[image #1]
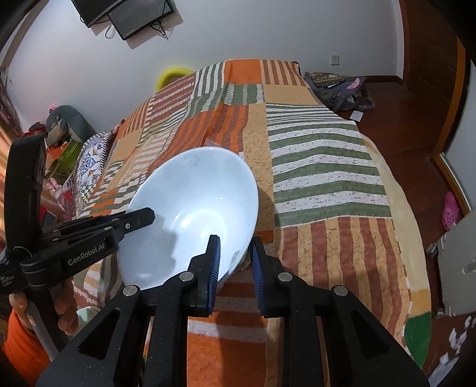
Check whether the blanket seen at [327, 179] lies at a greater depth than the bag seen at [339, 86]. Nope.
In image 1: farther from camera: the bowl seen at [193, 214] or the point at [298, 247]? The bowl seen at [193, 214].
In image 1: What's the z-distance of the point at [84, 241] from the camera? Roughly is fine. About 4 inches.
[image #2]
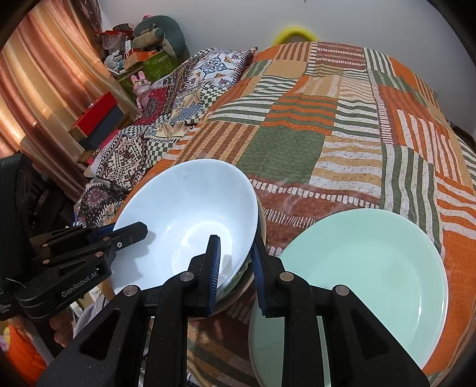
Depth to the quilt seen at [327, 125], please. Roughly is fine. About 9 inches.
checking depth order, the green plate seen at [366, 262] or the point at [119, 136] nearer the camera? The green plate seen at [366, 262].
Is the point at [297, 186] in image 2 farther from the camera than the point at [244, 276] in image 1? Yep.
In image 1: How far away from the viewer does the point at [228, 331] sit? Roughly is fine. About 5 inches.
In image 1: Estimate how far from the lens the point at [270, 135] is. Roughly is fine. About 9 inches.
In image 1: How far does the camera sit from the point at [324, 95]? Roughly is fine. About 38 inches.
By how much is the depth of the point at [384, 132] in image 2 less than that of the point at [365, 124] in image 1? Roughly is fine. 28 inches.
